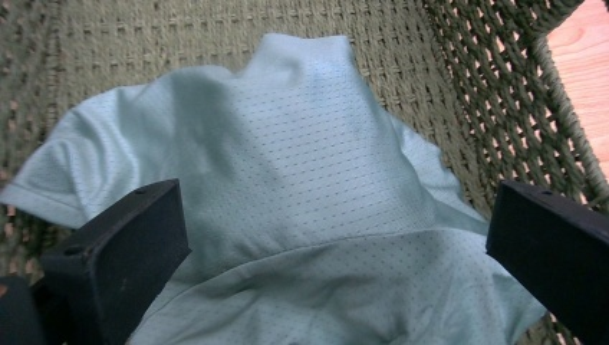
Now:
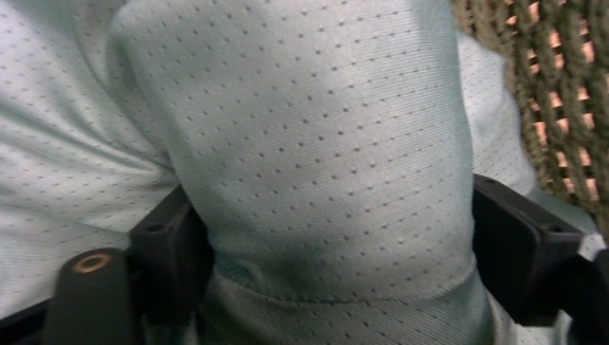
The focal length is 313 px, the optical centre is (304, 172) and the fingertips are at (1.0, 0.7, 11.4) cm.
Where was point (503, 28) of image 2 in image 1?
[468, 136]
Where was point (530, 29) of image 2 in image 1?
[482, 137]
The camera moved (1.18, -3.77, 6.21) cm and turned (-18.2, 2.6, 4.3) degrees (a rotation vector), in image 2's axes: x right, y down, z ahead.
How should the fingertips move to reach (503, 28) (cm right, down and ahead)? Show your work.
Match in image 1: (468, 136)
Lens distortion: small
Without the rotation = (468, 136) rotated by (18.2, -2.6, -4.3) degrees = (458, 17)
Shift in x = 458 - 503 = -45 px
Pixels from centre = 458 - 304 = 154 px
Depth = (focal length * move right - pixels from centre * move ahead) / shift = (313 * 1.18 - 154 * 6.21) / (-45) = (369.34 - 956.34) / (-45) = -587 / (-45) = 13.0 cm
Right of the camera ≈ 8.4 cm
Down from the camera ≈ -6.1 cm
From the fingertips = (right, down, depth) - fingertips = (8.4, -6.1, 13.0) - (1.0, 0.7, 11.4) = (7.4, -6.8, 1.6) cm
Between the fingers? no
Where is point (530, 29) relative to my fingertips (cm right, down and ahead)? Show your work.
Match in image 1: (482, 137)
Lens distortion: small
Without the rotation = (482, 137) rotated by (18.2, -2.6, -4.3) degrees = (473, 17)
Shift in x = 473 - 530 = -57 px
Pixels from centre = 473 - 304 = 169 px
Depth = (focal length * move right - pixels from centre * move ahead) / shift = (313 * 1.18 - 169 * 6.21) / (-57) = (369.34 - 1049.49) / (-57) = -680.15 / (-57) = 11.9 cm
Right of the camera = (x - centre x) * depth / focal length = (530 - 304) * 11.9 / 313 = 8.6 cm
Down from the camera = (y - centre y) * depth / focal length = (29 - 172) * 11.9 / 313 = -5.4 cm
From the fingertips = (right, down, depth) - fingertips = (8.6, -5.4, 11.9) - (1.0, 0.7, 11.4) = (7.6, -6.1, 0.5) cm
Between the fingers? no
